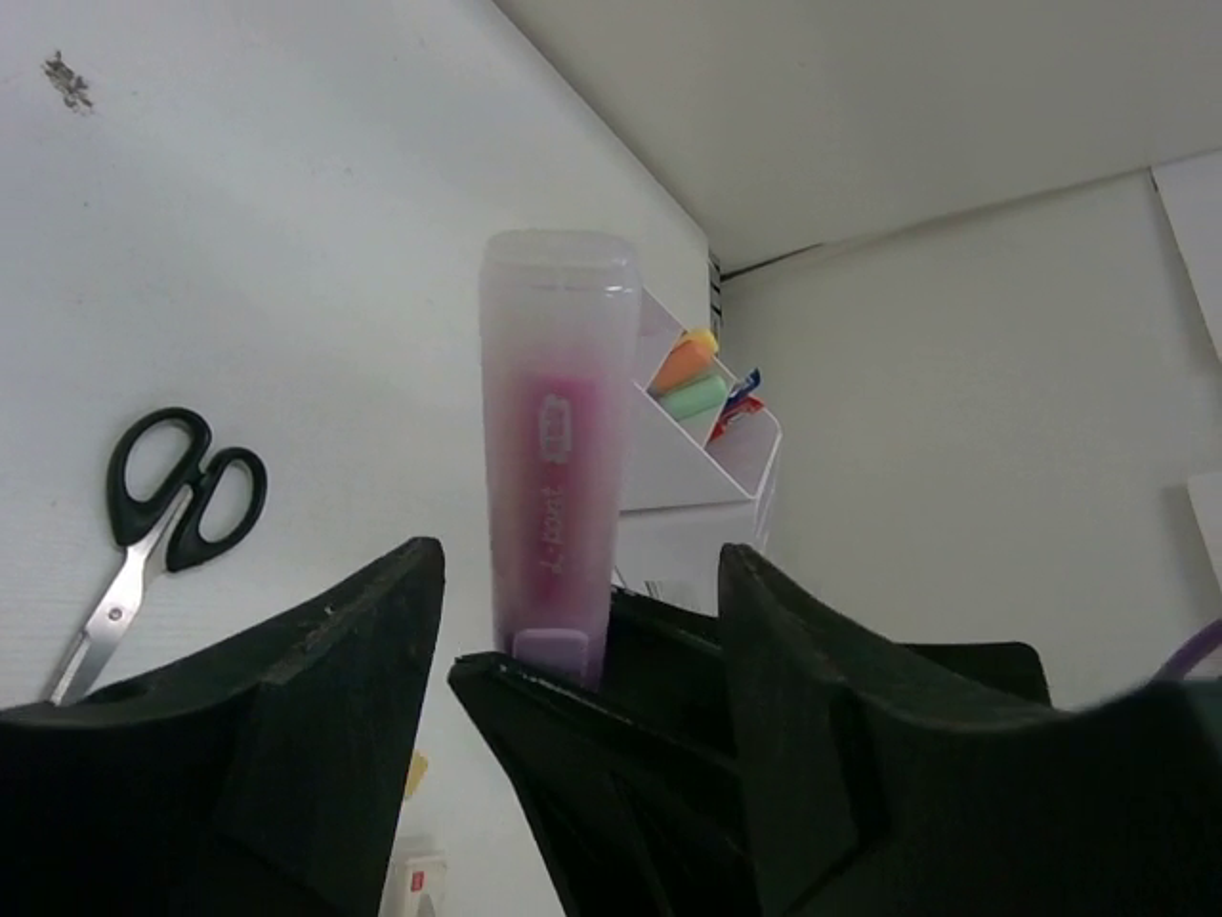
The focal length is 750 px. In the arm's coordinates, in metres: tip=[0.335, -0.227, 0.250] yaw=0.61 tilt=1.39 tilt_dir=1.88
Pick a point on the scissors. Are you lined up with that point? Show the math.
Scissors: at (176, 507)
Going straight down, the gripper lands at: (39, 625)
Gap right in the image ≈ 0.036 m
Gap up in the image ≈ 0.052 m
Image right, in the arm's axes = (cos(yaw), sin(yaw)) = (cos(0.61), sin(0.61)) = (0.820, 0.573)
Image up, in the arm's axes = (-sin(yaw), cos(yaw)) = (-0.573, 0.820)
Move = gap right * image right + gap up * image up = 0.036 * (0.820, 0.573) + 0.052 * (-0.573, 0.820) = (0.000, 0.063) m
Target = tip + move = (0.335, -0.227) + (0.000, 0.063) = (0.335, -0.164) m
Distance to move = sqrt(0.000^2 + 0.063^2) = 0.063 m
Lined up (within 0.02 m)? 0.063 >= 0.02, so no
